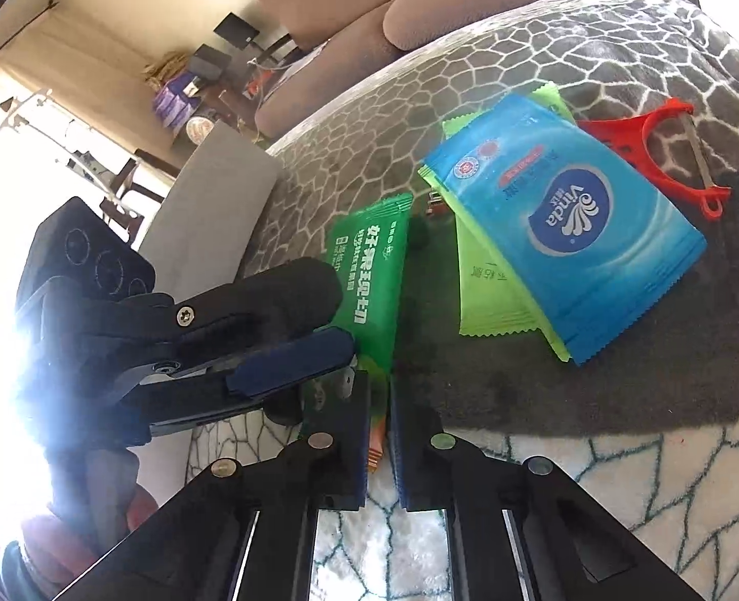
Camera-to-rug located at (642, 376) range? The camera is separated from the rug located at (642, 376) by 6.8 cm.
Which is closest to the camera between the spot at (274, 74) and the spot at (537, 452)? Looking at the spot at (274, 74) and the spot at (537, 452), what sits nearer the lens is the spot at (537, 452).
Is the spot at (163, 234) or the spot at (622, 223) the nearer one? The spot at (163, 234) and the spot at (622, 223) differ in depth, and the closer of them is the spot at (622, 223).
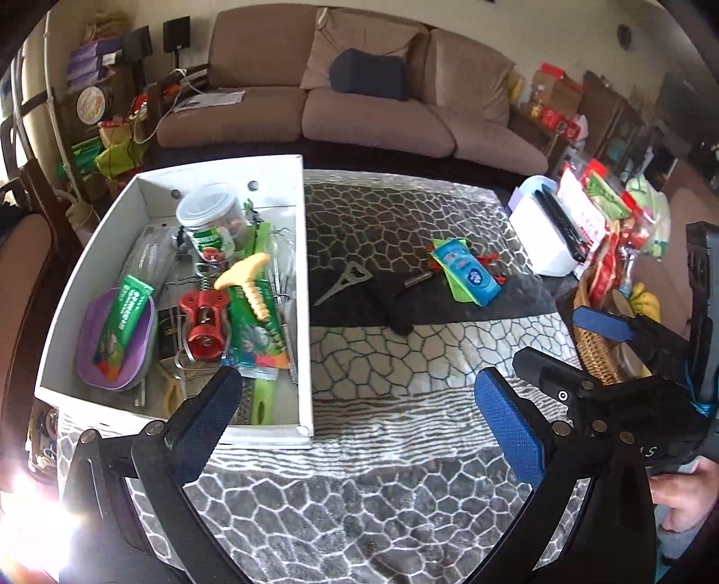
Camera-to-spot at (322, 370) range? The camera is separated from the spot at (322, 370) by 31.2 cm.
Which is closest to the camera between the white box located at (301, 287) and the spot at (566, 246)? Looking at the white box located at (301, 287) and the spot at (566, 246), what sits nearer the lens is the white box located at (301, 287).
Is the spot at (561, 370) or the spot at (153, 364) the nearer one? The spot at (561, 370) and the spot at (153, 364) differ in depth, and the closer of them is the spot at (561, 370).
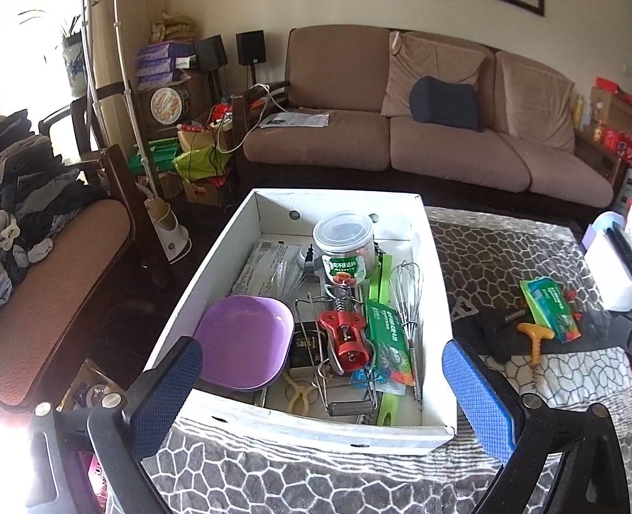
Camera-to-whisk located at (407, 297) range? The camera is separated from the whisk located at (407, 297) by 41.5 cm.
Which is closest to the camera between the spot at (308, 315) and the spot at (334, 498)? Looking at the spot at (308, 315) and the spot at (334, 498), what sits nearer the lens is the spot at (334, 498).
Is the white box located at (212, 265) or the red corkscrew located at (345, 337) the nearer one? The white box located at (212, 265) and the red corkscrew located at (345, 337) differ in depth, and the closer of them is the red corkscrew.
